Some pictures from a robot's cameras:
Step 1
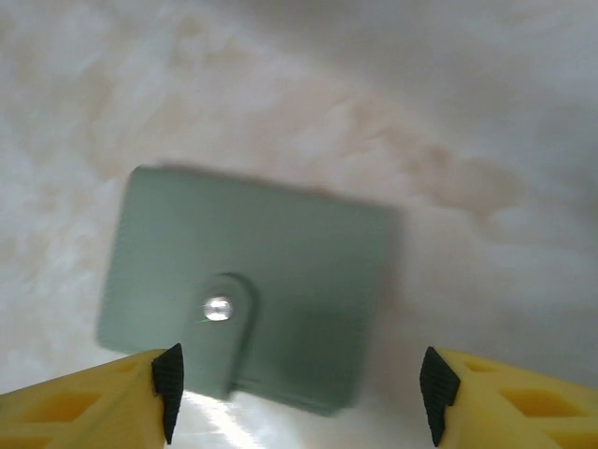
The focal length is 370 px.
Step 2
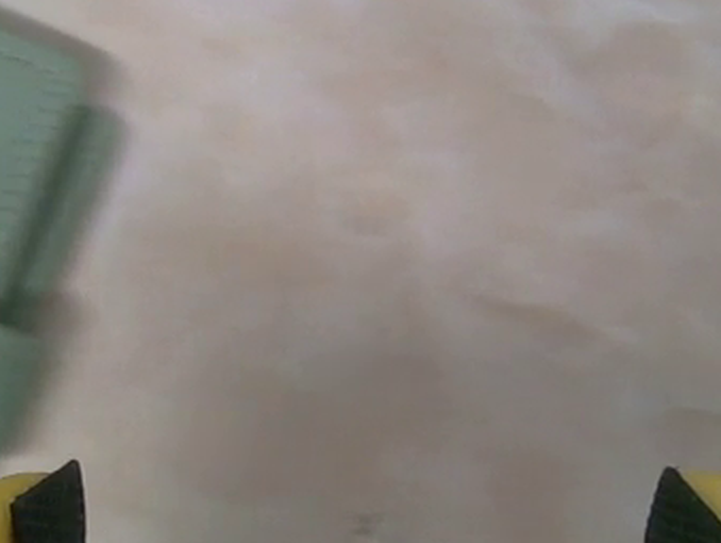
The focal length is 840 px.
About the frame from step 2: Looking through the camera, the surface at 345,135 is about 15.3 centimetres away.
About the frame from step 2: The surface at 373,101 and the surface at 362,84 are 0.4 centimetres apart.
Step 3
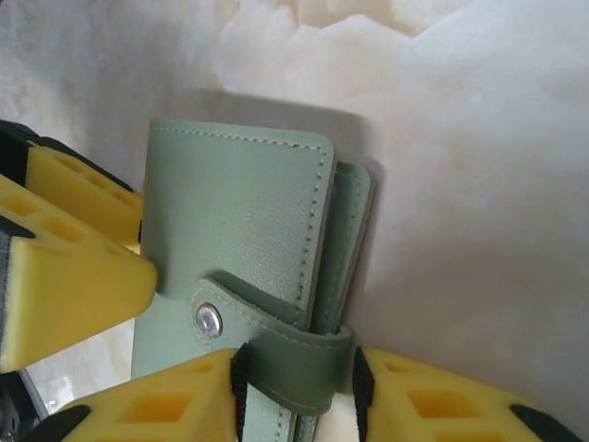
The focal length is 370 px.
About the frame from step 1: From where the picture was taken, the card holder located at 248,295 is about 13.8 centimetres away.
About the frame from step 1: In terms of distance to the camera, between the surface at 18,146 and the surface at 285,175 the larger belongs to the surface at 18,146.
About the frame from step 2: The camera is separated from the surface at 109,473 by 14.3 centimetres.
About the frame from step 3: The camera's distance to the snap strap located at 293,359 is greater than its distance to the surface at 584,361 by 2.1 centimetres.
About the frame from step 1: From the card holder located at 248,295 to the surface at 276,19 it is 12.8 centimetres.
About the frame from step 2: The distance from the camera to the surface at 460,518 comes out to 14.8 centimetres.
